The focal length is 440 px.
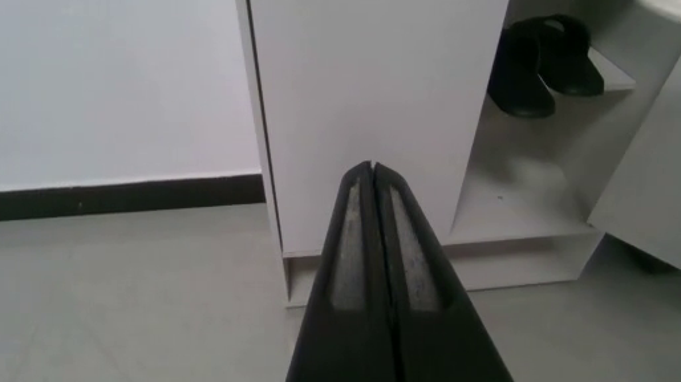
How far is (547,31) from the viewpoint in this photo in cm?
58.7

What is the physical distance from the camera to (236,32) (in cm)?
62.6

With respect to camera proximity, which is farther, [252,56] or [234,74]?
[234,74]

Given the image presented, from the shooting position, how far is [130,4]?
1.917 feet

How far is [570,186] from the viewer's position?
0.69m

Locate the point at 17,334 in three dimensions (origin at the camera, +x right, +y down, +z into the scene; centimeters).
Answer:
(-48.9, 21.9, 64.8)

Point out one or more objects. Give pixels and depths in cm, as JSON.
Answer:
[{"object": "grey floor", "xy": [113, 311], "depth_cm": 67.6}]

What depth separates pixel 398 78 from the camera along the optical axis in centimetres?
41.8

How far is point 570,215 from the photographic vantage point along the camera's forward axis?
25.32 inches

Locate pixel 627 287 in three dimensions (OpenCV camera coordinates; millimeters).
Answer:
(479, 161, 723)

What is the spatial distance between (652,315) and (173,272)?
2.557 ft

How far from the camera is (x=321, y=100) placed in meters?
0.42

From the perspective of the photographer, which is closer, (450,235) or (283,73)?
(283,73)

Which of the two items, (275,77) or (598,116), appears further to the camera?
(598,116)

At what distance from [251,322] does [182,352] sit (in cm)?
10.6

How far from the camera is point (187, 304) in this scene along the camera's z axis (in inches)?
26.93

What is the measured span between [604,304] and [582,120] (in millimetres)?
301

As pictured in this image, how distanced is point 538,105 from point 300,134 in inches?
10.27
